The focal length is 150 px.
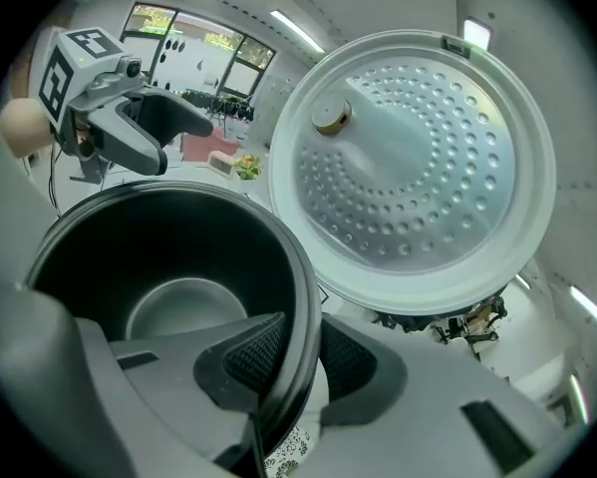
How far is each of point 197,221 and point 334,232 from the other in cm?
14.6

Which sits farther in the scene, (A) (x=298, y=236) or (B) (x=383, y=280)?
(A) (x=298, y=236)

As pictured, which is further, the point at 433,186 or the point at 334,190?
the point at 334,190

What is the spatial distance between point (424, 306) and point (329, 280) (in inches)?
3.08

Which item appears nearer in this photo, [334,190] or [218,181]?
[334,190]

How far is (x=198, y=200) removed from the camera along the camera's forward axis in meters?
0.144

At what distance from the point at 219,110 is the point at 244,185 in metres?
2.932

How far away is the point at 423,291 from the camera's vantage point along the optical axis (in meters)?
0.086

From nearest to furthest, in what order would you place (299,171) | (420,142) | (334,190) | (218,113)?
(420,142) → (334,190) → (299,171) → (218,113)

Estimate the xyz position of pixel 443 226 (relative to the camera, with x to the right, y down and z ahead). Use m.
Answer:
(0.103, -0.010, 0.082)

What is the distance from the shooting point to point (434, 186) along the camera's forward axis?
0.305 ft

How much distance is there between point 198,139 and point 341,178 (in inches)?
73.10

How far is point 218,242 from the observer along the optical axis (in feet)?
0.514

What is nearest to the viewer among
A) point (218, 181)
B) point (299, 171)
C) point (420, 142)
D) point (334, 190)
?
point (420, 142)

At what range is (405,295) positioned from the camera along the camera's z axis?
0.303ft

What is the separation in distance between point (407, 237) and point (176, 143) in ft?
11.436

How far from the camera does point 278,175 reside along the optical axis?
0.572ft

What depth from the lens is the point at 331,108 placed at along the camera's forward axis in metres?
0.119

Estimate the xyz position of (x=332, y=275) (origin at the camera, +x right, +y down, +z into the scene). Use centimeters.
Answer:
(3.0, 3.3, 13.2)

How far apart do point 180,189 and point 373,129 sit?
0.200 meters

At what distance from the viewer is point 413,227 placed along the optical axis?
3.84 inches

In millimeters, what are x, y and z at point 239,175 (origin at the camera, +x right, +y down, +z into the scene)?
(-221, -238, 522)

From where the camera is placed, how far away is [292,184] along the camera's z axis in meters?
0.172
